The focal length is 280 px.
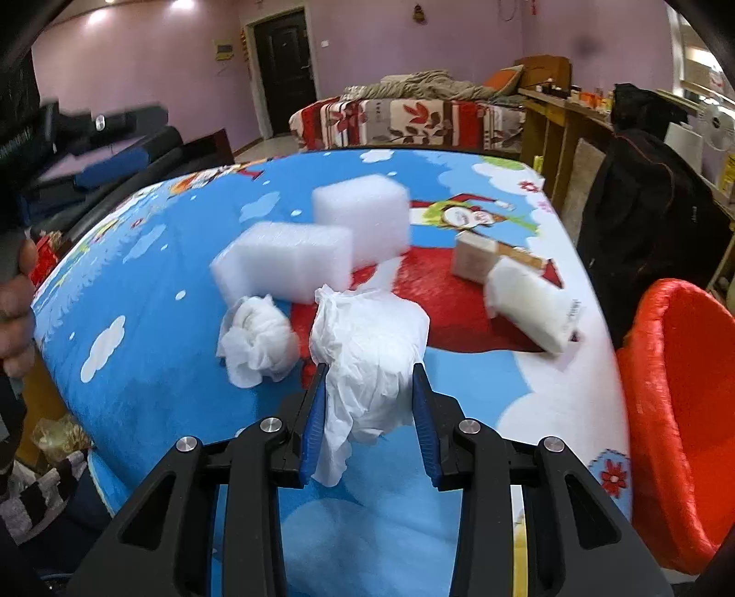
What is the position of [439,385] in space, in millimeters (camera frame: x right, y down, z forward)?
(40, 47, 154)

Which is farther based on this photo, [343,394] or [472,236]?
[472,236]

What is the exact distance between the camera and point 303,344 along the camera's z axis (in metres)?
0.183

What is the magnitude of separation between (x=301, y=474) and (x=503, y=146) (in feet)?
7.667

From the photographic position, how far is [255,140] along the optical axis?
345.0cm

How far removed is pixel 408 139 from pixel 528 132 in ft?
3.097

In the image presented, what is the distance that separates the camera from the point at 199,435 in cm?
13.8

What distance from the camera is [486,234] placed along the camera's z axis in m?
0.257

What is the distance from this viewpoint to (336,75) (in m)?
2.766

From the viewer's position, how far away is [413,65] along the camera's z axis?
2.470 metres

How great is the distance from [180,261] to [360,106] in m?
2.133

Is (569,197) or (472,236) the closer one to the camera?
(472,236)

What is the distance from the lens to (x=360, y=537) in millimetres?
98

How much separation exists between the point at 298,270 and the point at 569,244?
0.888 feet

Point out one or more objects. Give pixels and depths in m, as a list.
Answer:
- blue cartoon-print tablecloth (152, 285): 0.257 m
- crumpled white tissue wad (368, 358): 0.109 m

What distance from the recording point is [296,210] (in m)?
0.327

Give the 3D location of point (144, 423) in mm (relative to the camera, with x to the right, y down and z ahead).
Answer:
(-161, 86, 141)

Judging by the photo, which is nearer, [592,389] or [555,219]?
[592,389]
